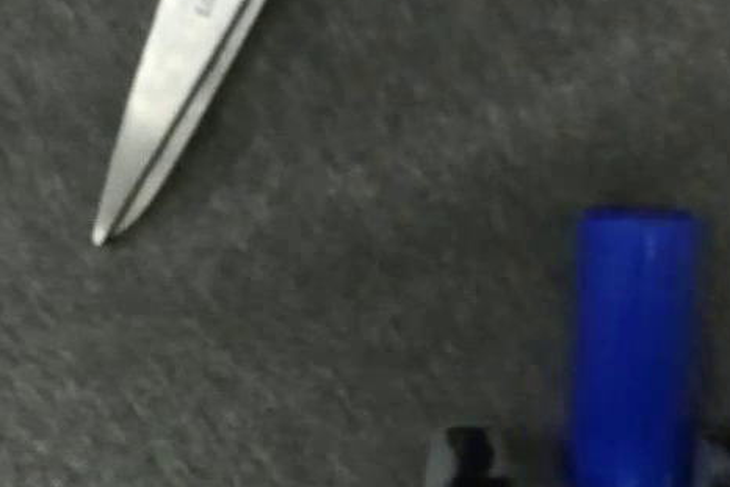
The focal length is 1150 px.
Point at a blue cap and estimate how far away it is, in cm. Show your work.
Location: (633, 241)
Edges: (573, 369), (694, 372)
Span in pixels = sqrt((694 - 573)^2 + (372 - 369)^2) = 121 px
Actual span ≈ 1.7 cm
Distance from the camera = focal length * actual span / span in pixels = 1150 * 1.7 / 121 = 16.2 cm
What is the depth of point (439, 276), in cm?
17.1
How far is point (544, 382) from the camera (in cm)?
17.6
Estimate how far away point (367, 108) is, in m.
0.163
